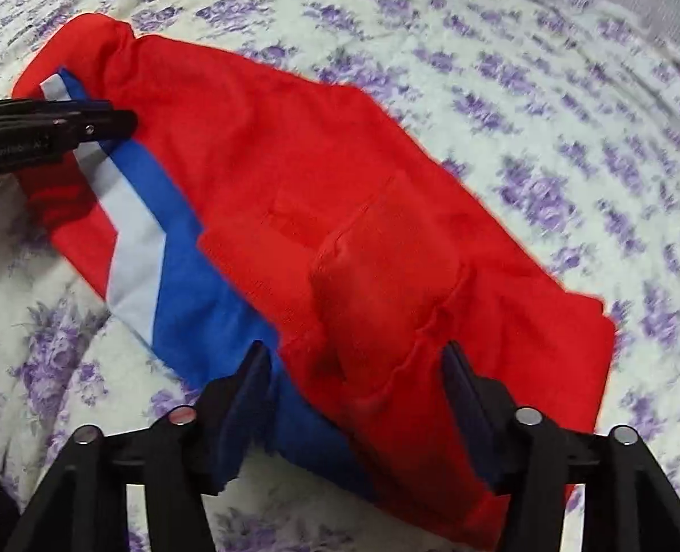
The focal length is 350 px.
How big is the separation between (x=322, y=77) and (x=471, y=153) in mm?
125

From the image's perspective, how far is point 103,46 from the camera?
0.559 feet

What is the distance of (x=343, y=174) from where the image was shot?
0.188 meters

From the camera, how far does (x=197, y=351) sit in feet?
0.484

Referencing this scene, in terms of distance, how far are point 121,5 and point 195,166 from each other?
261 mm

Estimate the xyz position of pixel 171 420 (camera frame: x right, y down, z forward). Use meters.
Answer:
(-0.040, 0.035, 0.072)

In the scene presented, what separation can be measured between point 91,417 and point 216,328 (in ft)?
0.266

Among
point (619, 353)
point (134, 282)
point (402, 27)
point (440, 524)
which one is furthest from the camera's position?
point (402, 27)

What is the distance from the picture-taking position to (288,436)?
0.436 ft

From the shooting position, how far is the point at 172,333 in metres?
0.147

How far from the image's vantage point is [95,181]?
15.8 cm

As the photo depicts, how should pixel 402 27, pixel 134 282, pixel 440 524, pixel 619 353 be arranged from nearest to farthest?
pixel 440 524, pixel 134 282, pixel 619 353, pixel 402 27

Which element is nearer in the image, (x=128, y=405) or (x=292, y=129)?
(x=128, y=405)

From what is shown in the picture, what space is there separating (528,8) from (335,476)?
654 mm

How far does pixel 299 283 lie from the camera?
6.03 inches

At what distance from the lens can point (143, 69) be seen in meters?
0.182

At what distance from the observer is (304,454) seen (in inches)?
5.19

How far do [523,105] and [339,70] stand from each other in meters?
0.176

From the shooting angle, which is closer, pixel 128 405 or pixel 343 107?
pixel 128 405

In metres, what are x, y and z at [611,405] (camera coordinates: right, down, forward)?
(0.175, 0.087, 0.168)

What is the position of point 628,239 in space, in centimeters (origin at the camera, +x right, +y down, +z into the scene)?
(24.6, -2.8, 22.7)

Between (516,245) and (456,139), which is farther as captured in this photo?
(456,139)

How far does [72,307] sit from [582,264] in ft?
1.028
